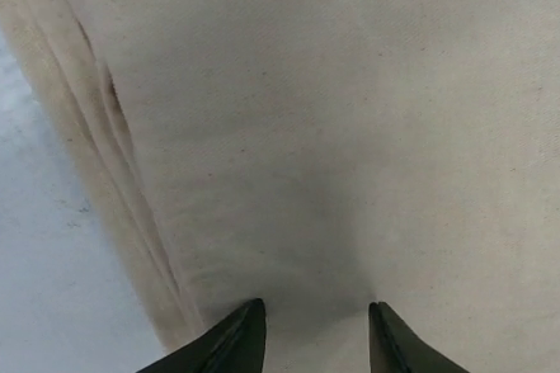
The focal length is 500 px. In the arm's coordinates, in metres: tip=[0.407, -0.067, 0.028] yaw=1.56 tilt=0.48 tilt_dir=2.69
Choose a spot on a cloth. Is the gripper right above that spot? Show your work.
Cloth: pixel (481, 137)
Spot straight below the gripper: (312, 296)
Gap right in the image ~ 0.051 m
Gap up in the image ~ 0.048 m
Image right, in the arm's axes = (cos(yaw), sin(yaw)) = (cos(1.56), sin(1.56)) = (0.011, 1.000)
Image up, in the arm's axes = (-sin(yaw), cos(yaw)) = (-1.000, 0.011)
Move = gap right * image right + gap up * image up = 0.051 * (0.011, 1.000) + 0.048 * (-1.000, 0.011) = (-0.047, 0.052) m
New position = tip + move = (0.407, -0.067) + (-0.047, 0.052) = (0.360, -0.015) m
Length of the move = sqrt((-0.047)**2 + 0.052**2) = 0.070 m
Lined up (within 0.02 m)? 0.070 >= 0.02, so no
